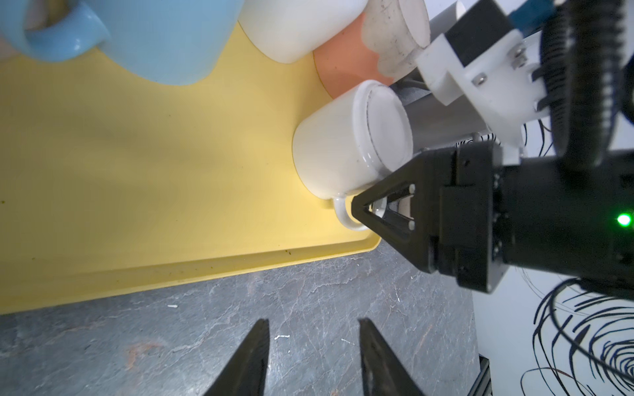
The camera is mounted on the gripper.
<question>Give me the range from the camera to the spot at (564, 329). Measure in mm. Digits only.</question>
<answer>458</answer>
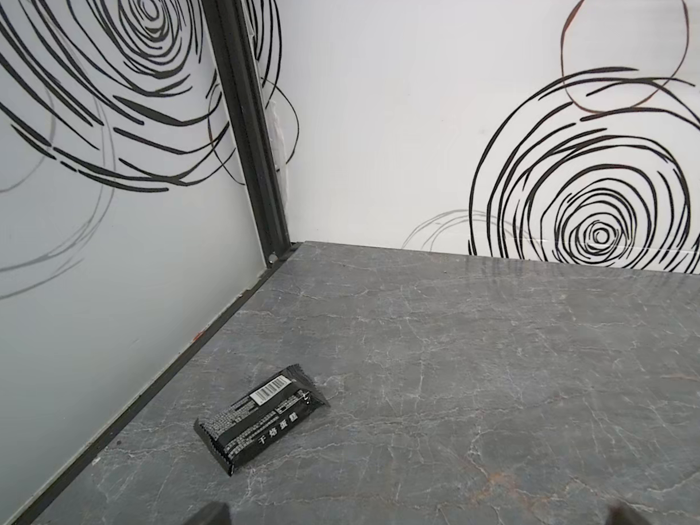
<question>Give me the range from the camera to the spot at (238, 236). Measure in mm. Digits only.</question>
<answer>526</answer>
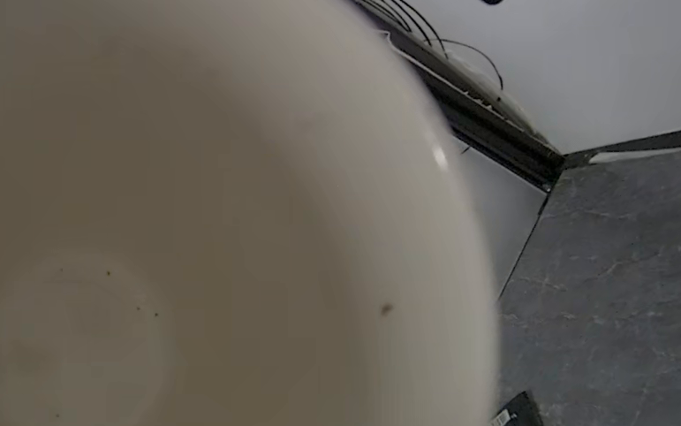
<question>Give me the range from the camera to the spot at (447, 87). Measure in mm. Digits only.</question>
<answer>748</answer>
